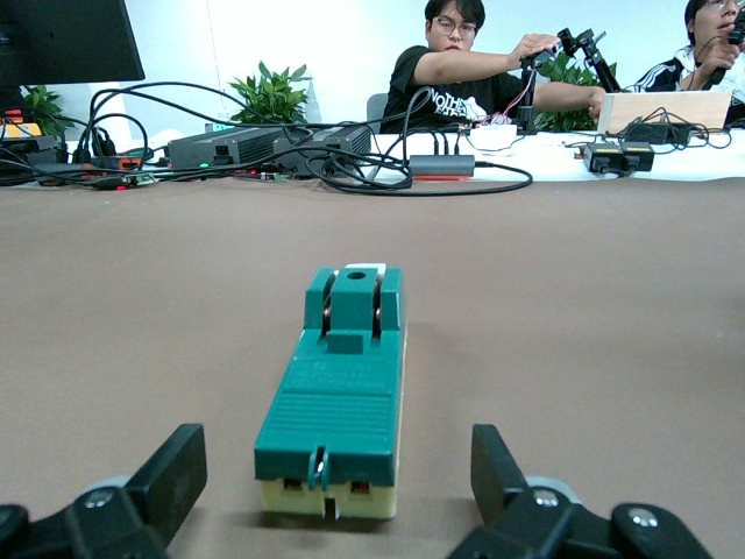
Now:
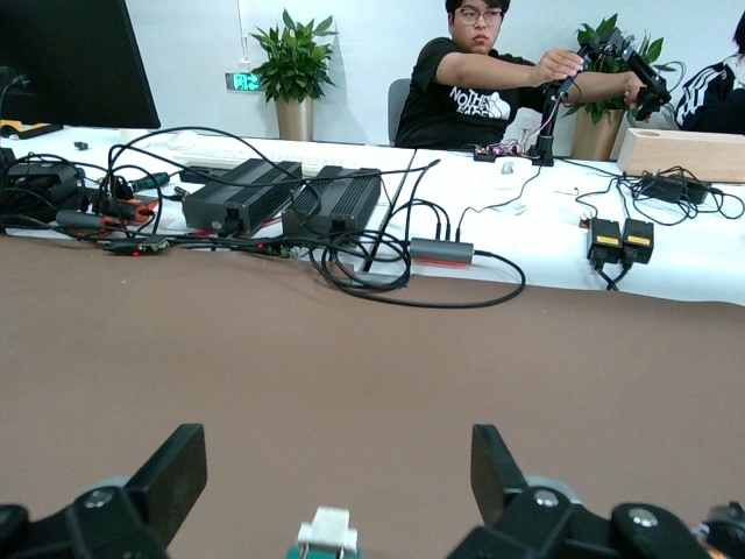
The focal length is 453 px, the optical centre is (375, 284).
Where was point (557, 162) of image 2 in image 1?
[539, 133]
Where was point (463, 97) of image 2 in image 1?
[441, 98]
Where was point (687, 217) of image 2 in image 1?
[676, 149]
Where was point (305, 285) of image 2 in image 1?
[302, 193]
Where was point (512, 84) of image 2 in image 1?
[491, 70]
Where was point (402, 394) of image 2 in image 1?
[422, 238]
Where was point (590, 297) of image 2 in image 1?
[603, 183]
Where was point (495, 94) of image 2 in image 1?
[471, 99]
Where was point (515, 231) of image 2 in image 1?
[511, 162]
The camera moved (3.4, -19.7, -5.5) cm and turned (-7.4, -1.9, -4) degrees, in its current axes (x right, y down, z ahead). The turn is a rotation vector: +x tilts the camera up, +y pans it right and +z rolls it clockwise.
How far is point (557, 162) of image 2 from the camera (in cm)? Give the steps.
Match in image 1: (539, 133)
Lens distortion: small
With the camera's turn undone = (539, 133) rotated by (7.4, 1.9, 4) degrees = (578, 76)
Disparity in y = 76 - 162 = -86 px
Pixels from centre = 76 - 284 = -208 px
Depth = (focal length * move down - pixels from centre * move ahead) / disparity = (453 * (-19.7) - (-208) * (-5.5)) / (-86) = (-8924.1 - 1144) / (-86) = -10068.1 / (-86) = 117.1 cm
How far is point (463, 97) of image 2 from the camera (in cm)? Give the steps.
Match in image 1: (441, 98)
Lens distortion: small
With the camera's turn undone = (441, 98) rotated by (7.4, 1.9, 4) degrees = (477, 30)
Disparity in y = 30 - 97 = -67 px
Pixels from centre = 30 - 284 = -254 px
Depth = (focal length * move down - pixels from centre * move ahead) / disparity = (453 * (-19.7) - (-254) * (-5.5)) / (-67) = (-8924.1 - 1397) / (-67) = -10321.1 / (-67) = 154.0 cm
